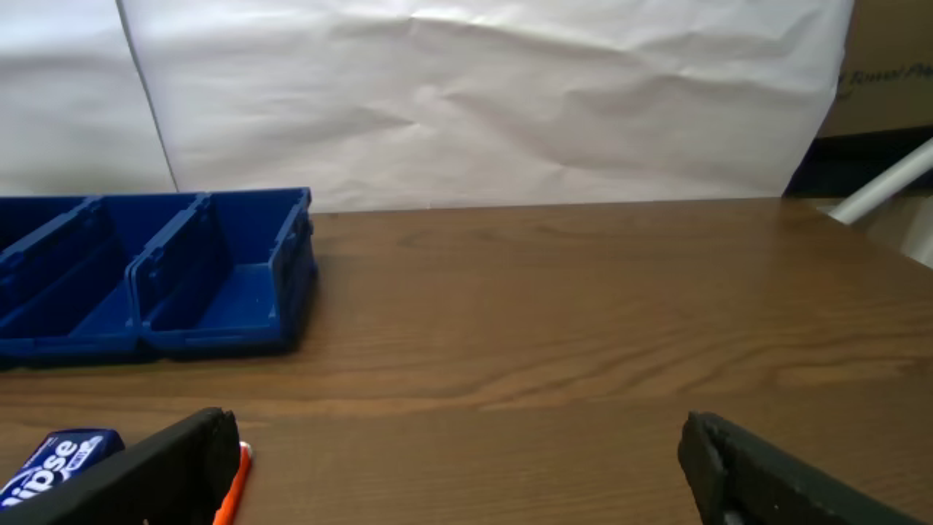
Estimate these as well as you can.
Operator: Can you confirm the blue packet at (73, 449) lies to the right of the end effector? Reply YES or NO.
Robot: NO
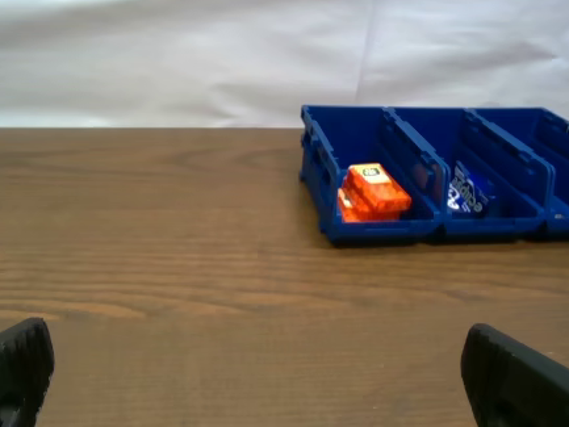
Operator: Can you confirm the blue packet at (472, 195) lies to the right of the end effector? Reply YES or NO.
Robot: YES
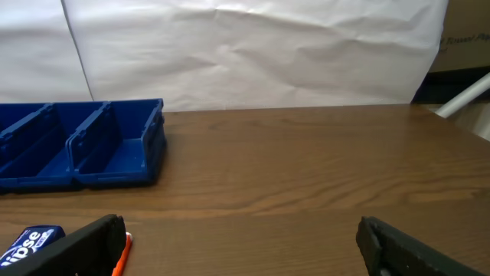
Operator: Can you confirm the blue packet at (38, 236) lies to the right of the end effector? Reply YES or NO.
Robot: NO
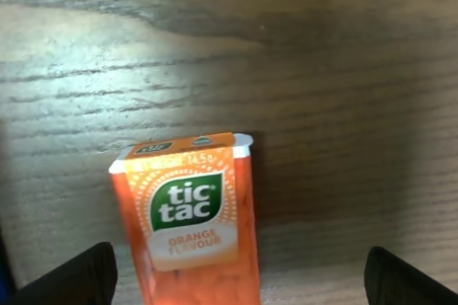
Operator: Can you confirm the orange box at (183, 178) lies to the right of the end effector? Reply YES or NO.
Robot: NO
